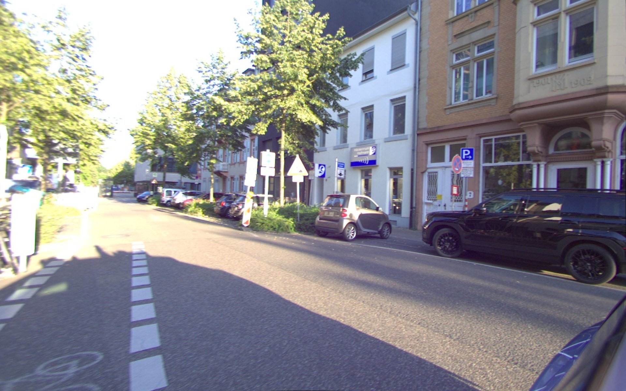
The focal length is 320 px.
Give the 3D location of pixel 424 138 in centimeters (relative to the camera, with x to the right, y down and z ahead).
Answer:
(535, -236, 1503)

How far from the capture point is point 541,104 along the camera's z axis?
10.0 meters

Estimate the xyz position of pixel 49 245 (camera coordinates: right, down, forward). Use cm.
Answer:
(-652, 129, 814)

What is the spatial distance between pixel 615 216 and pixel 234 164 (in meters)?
31.5

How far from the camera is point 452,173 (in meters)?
14.1

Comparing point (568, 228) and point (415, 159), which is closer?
point (568, 228)

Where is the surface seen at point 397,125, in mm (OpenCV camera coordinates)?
(5665, -4071, 20624)

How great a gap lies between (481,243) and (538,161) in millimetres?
5425

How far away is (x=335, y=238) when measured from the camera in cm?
1080

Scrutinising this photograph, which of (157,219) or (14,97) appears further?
(157,219)

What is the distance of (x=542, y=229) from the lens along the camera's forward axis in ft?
21.9

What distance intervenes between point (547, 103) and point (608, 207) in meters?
4.12

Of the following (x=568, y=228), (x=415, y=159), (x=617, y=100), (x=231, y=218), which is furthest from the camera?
(x=231, y=218)

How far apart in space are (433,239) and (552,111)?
562 centimetres

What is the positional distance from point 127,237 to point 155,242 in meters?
1.50

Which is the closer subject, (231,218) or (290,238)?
(290,238)

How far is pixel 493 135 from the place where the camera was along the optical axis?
12.6m

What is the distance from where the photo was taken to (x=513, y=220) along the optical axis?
23.1 ft

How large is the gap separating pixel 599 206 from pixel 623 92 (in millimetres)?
4769

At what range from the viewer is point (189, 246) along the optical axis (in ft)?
26.8

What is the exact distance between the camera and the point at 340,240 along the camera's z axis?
33.5 ft

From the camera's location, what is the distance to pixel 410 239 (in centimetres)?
1166

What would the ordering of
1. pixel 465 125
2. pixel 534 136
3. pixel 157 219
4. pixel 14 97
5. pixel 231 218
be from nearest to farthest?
pixel 14 97
pixel 534 136
pixel 465 125
pixel 157 219
pixel 231 218
